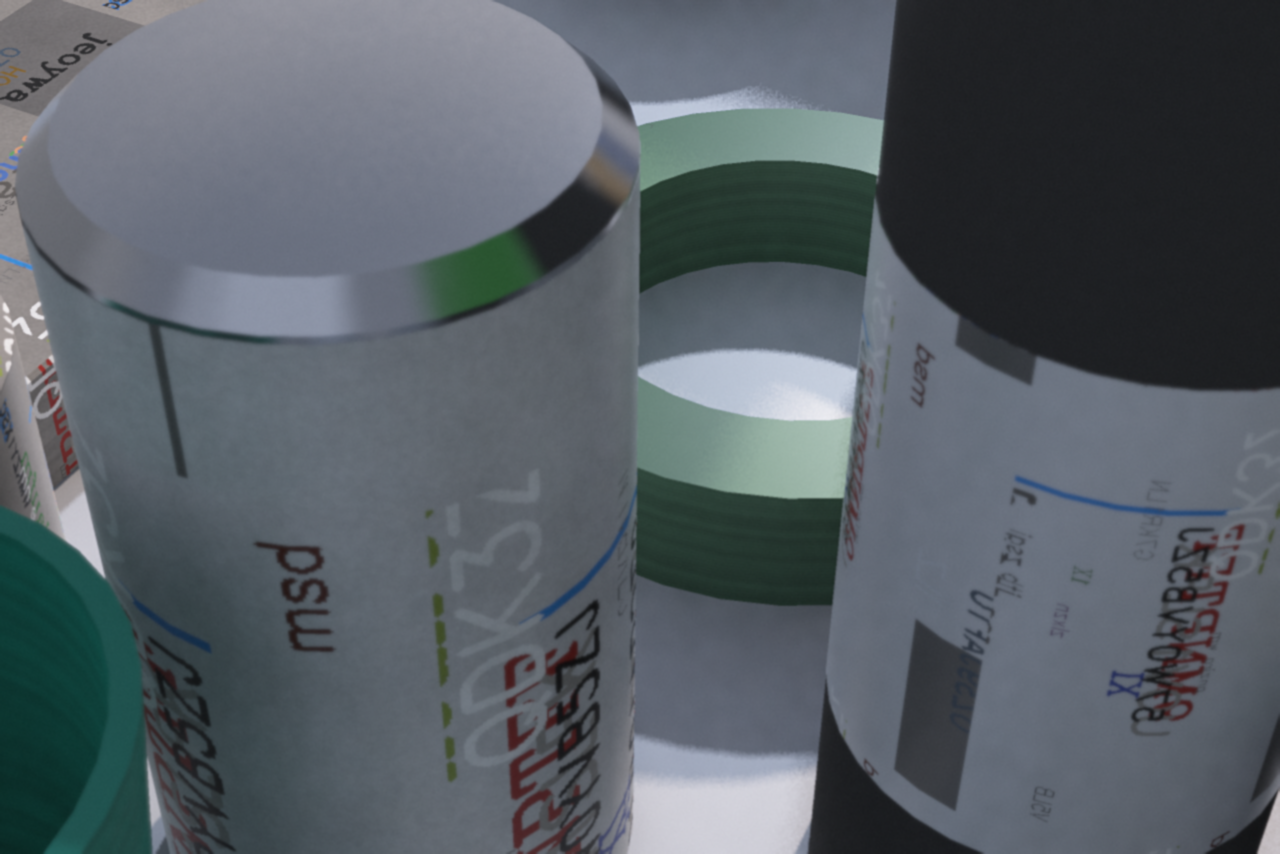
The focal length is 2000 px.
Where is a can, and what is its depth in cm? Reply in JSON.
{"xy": [357, 416], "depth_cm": 19.7}
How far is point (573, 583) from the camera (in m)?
0.229
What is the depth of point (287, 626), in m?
0.216
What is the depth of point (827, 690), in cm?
26.2
